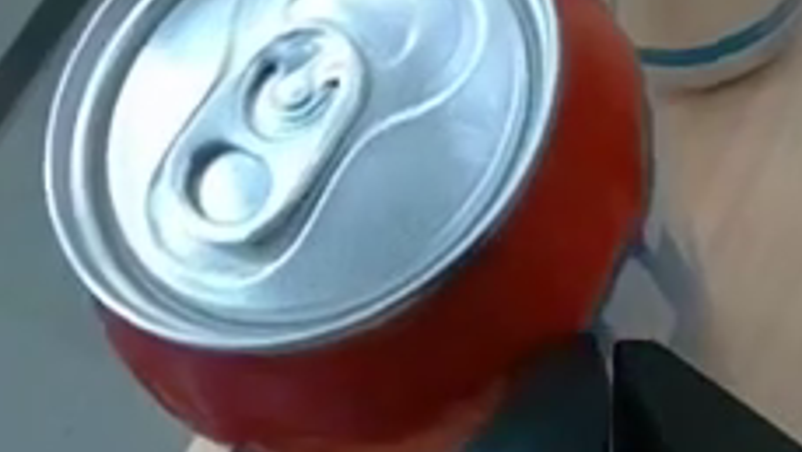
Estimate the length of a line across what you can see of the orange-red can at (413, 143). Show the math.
Physical size ~ 5.8 cm
Edge pixels: (94, 297), (625, 42)
Size in the image = sqrt((625 - 94)**2 + (297 - 42)**2) = 589 px
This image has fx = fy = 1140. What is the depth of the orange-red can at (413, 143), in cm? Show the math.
Distance = focal length * physical size / size in the image = 1140 * 5.8 / 589 = 11.2 cm
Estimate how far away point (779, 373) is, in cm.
20.9
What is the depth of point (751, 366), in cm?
21.1
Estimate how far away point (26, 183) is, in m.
1.459
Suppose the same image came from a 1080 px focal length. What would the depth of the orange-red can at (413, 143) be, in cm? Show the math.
Distance = focal length * physical size / size in the image = 1080 * 5.8 / 589 = 10.6 cm
